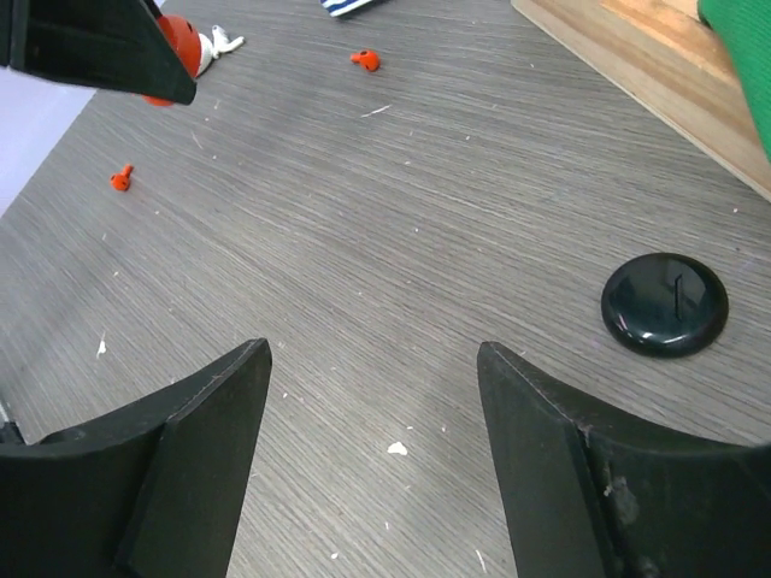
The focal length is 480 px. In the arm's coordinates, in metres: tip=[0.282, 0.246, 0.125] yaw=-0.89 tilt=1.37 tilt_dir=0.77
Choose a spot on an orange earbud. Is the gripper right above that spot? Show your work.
Orange earbud: at (368, 59)
Spot straight below the gripper: (464, 420)
Error right in the image ≈ -0.046 m
Error up in the image ≈ 0.270 m
Image right, in the arm's axes = (cos(yaw), sin(yaw)) = (cos(-0.89), sin(-0.89)) = (0.629, -0.777)
Image up, in the arm's axes = (-sin(yaw), cos(yaw)) = (0.777, 0.629)
Move = error right × image right + error up × image up = -0.046 × (0.629, -0.777) + 0.270 × (0.777, 0.629) = (0.181, 0.206) m
New position = tip + move = (0.282, 0.246) + (0.181, 0.206) = (0.463, 0.452) m
Distance to move = √(0.181² + 0.206²) = 0.274 m
Lined up (within 0.02 m)? 0.274 ≥ 0.02, so no
